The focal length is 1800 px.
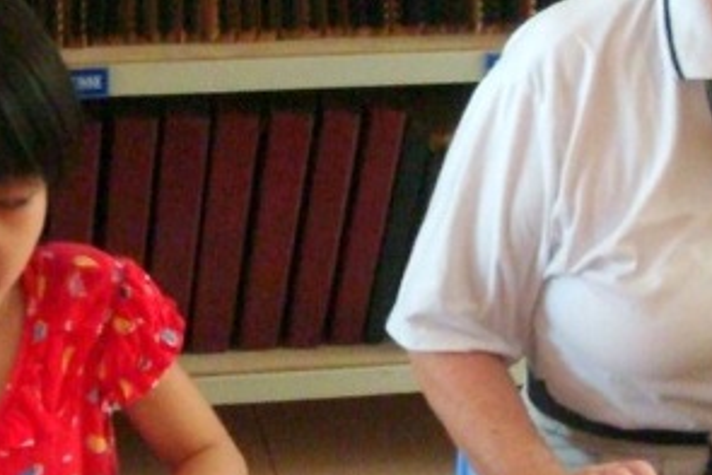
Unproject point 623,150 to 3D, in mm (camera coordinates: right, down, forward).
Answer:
(217, -70, 1462)

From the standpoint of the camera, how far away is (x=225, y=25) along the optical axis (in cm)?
214

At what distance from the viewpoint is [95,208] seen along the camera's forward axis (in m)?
2.22

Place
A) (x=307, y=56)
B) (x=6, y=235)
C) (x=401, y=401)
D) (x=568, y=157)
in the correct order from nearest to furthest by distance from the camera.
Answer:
(x=6, y=235)
(x=568, y=157)
(x=307, y=56)
(x=401, y=401)

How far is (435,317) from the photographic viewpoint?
151 centimetres

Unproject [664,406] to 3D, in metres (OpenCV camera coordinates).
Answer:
(0.26, 0.14, 1.51)

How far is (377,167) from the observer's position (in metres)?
2.25

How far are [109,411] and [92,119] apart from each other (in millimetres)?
891

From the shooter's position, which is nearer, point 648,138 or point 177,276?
point 648,138

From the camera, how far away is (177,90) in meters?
2.10

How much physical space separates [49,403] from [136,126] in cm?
92

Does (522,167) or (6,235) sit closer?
(6,235)

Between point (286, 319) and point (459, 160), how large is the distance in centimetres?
90

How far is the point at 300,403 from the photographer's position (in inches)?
106

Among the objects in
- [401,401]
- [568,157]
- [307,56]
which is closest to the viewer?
[568,157]

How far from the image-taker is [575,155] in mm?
1454

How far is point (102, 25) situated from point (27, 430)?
3.06 ft

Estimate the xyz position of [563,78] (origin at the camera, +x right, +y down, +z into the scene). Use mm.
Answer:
(168, -129, 1462)

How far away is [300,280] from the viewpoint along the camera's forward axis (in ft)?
7.59

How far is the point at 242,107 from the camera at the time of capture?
2239 millimetres

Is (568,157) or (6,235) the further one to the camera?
(568,157)

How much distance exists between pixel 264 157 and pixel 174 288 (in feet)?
0.68

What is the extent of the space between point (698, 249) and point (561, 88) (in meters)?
0.17
